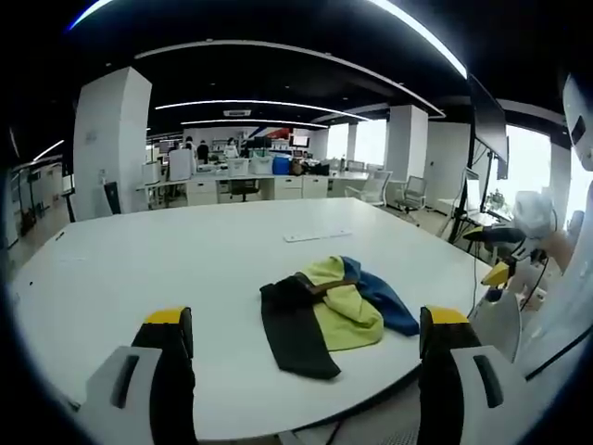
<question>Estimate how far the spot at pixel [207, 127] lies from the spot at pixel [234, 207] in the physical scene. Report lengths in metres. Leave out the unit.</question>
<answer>6.75</answer>
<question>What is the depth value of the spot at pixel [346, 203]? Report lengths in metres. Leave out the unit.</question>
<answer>1.34</answer>
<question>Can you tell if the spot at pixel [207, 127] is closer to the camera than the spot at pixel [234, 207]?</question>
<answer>no</answer>
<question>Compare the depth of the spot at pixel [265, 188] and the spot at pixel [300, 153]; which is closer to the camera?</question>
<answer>spot at pixel [265, 188]</answer>
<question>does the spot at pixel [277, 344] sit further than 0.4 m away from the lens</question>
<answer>no</answer>
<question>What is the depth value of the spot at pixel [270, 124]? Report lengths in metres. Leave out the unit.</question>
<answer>6.31</answer>
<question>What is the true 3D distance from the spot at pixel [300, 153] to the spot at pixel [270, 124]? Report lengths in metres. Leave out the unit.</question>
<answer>2.16</answer>
